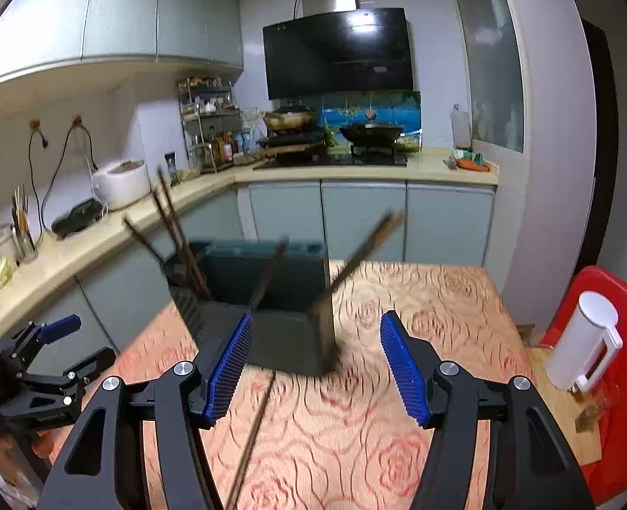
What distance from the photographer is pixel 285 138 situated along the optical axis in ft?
3.946

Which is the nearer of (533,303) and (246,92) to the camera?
(533,303)

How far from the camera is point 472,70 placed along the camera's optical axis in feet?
3.125

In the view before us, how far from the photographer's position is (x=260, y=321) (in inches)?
11.28

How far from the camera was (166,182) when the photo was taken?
45.71 inches

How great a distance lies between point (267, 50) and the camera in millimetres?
1216

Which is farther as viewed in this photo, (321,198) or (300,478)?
(321,198)

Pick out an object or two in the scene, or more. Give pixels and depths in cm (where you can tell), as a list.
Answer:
- white lidded container (585, 344)
- red chair (619, 357)
- holder (285, 327): 28.1 cm

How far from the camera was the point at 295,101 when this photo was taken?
4.742ft

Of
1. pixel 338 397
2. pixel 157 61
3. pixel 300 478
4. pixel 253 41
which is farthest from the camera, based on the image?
pixel 253 41

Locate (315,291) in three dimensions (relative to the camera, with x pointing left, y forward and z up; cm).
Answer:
(-0.2, 29.9, -4.1)

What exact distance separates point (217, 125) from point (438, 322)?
158.1 cm

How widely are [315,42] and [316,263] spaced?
1470mm

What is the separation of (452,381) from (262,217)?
49.84 inches

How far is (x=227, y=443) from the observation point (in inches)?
9.35

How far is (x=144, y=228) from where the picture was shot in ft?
2.462

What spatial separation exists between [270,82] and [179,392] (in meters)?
1.666

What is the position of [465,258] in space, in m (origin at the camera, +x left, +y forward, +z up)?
(-0.677, 1.037, -0.015)
